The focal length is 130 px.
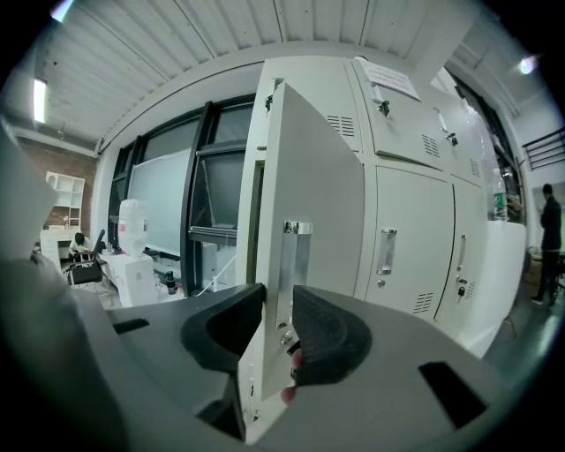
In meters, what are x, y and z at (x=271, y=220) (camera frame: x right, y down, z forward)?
(-0.007, -0.001, 0.114)

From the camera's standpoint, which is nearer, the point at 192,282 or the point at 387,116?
the point at 387,116

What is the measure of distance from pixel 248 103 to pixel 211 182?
3.309 feet

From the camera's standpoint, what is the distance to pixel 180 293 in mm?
1095

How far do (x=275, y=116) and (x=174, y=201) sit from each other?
1.66m

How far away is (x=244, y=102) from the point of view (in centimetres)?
120.7

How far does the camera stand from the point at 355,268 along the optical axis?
242 millimetres

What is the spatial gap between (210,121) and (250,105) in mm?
499

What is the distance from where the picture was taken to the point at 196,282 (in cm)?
124.8

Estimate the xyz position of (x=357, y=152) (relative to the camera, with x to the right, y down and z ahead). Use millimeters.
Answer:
(184, -164, 267)

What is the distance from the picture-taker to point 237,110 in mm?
1271

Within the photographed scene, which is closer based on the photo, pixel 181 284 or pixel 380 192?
pixel 380 192

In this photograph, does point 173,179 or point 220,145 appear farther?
point 173,179

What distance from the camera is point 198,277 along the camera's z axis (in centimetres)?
127.7

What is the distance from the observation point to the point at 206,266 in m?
1.38

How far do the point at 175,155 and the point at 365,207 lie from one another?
2.01 meters

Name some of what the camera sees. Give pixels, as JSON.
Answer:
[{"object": "metal latch plate", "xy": [294, 264]}]

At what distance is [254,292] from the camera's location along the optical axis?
96 millimetres
